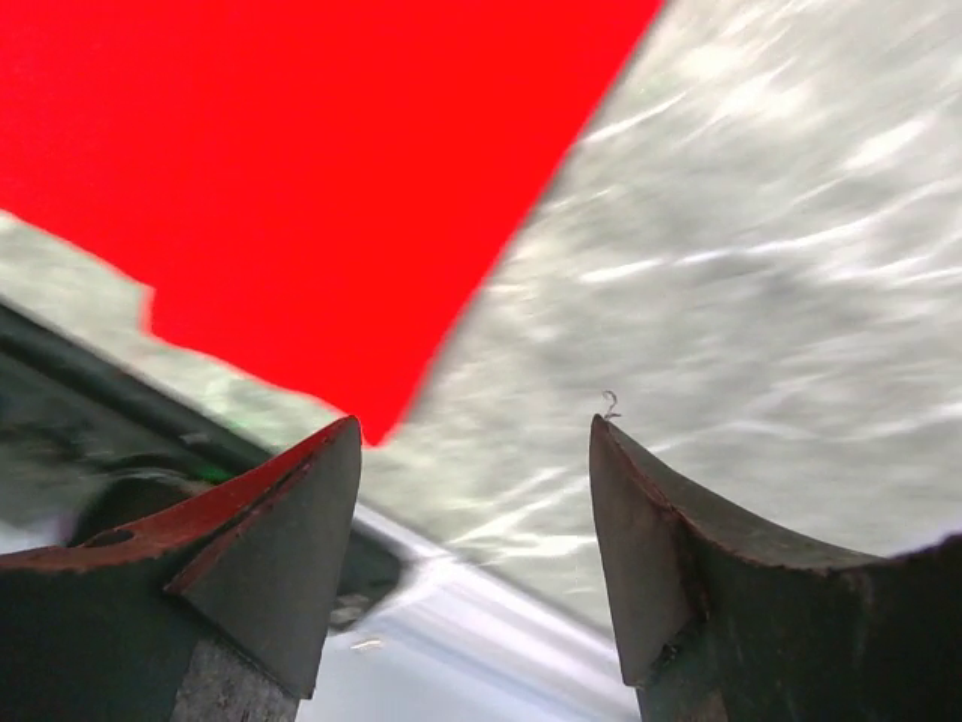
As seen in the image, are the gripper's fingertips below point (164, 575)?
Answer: No.
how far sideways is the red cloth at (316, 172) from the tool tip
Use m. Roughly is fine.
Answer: 0.05 m left.
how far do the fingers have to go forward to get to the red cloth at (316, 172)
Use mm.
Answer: About 74 mm.
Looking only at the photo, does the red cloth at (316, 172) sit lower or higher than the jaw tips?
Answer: Higher.
